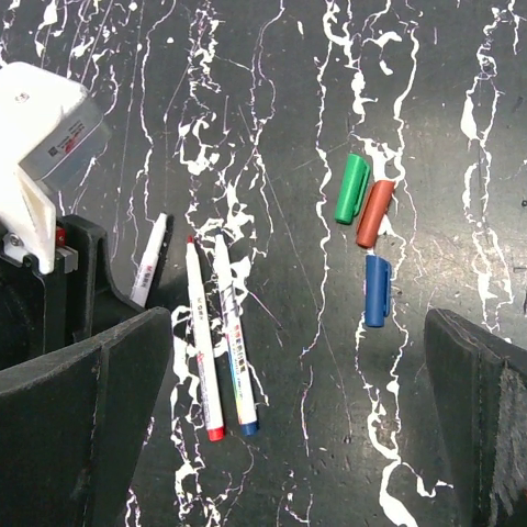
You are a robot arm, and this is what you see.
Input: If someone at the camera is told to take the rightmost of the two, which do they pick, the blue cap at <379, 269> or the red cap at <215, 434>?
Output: The blue cap.
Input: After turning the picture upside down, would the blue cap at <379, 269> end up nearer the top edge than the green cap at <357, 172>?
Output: Yes.
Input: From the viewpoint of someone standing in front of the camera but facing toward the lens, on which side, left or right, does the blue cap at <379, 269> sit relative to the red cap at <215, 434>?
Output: Left.
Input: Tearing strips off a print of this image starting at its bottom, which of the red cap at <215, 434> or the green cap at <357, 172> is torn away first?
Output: The red cap.
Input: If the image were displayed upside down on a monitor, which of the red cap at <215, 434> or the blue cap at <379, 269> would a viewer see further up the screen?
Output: The red cap.
